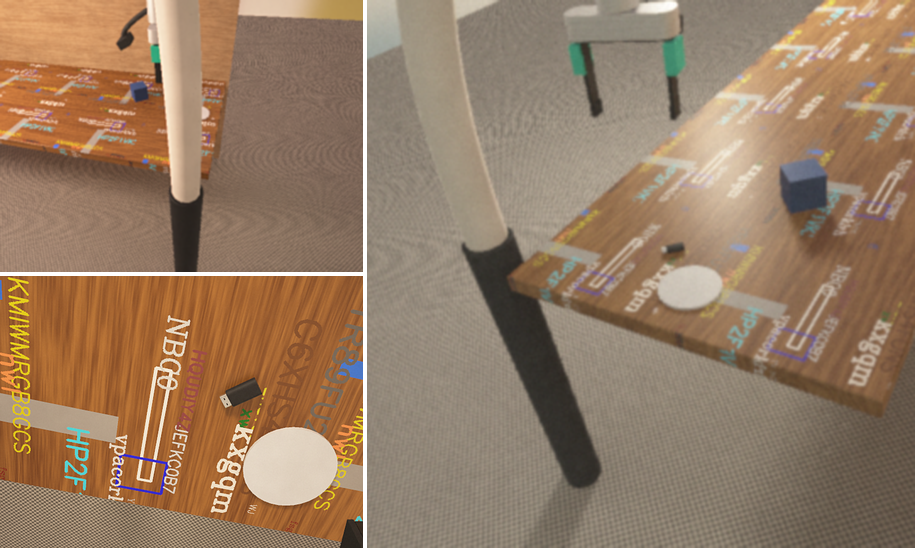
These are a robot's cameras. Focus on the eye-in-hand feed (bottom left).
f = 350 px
Fingertips: closer than 20 cm to the coaster at (290, 466)?
Answer:
no
Operator check: the plug at (241, 393) left or right of TCP?
Answer:
right
10 cm forward along the gripper axis — would that still leave it short of the plug at (241, 393)?
Answer:
yes
